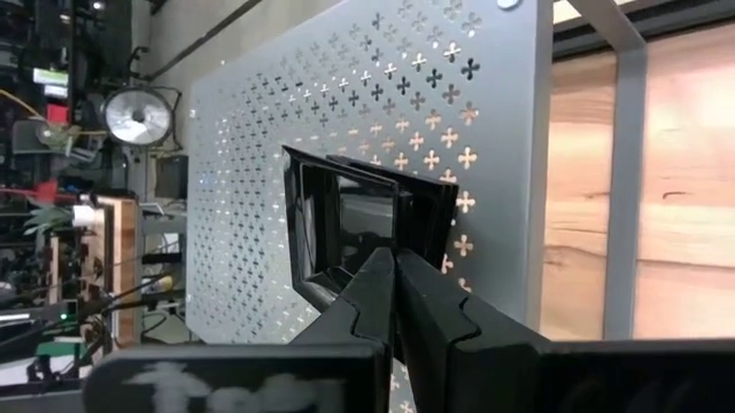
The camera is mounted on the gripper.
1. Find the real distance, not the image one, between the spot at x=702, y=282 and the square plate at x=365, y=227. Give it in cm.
19.7 cm
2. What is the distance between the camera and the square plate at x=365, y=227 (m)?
0.139 m
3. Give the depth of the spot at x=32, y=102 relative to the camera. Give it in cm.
315.6 cm
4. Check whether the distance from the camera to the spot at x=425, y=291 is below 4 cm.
no
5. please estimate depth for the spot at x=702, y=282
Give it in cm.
20.1 cm
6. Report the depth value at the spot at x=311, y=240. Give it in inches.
6.2 in
